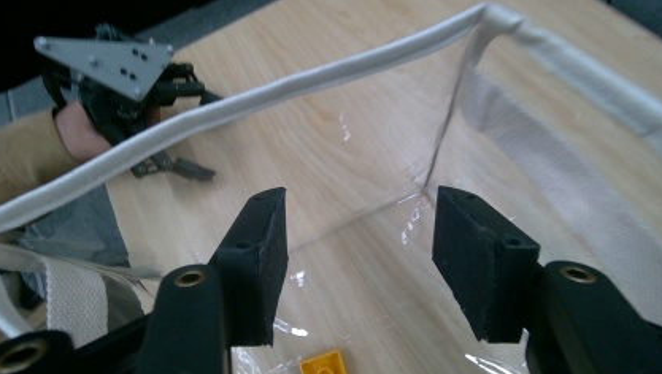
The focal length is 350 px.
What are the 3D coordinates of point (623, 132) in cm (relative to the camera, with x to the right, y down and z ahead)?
(28.3, -5.3, 33.1)

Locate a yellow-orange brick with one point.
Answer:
(327, 368)

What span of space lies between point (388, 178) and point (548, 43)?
0.217 m

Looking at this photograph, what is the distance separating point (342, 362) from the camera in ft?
0.841

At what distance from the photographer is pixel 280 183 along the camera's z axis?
1.156 feet

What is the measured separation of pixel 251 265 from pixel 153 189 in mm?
344

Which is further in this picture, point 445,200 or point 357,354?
point 357,354

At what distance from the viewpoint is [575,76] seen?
0.415 ft

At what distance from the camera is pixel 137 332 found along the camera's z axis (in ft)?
0.213

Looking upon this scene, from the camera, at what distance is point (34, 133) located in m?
0.323

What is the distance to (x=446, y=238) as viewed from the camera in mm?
95

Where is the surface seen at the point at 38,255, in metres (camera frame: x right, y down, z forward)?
(-0.134, 0.032, 0.157)

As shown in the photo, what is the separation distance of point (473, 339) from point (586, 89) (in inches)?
8.51

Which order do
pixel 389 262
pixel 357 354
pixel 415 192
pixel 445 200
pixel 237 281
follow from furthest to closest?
pixel 415 192 → pixel 389 262 → pixel 357 354 → pixel 445 200 → pixel 237 281

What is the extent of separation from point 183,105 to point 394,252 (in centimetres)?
28.7

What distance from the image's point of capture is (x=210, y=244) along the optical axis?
334 mm

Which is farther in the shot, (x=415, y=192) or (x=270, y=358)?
(x=415, y=192)

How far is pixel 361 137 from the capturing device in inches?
14.35
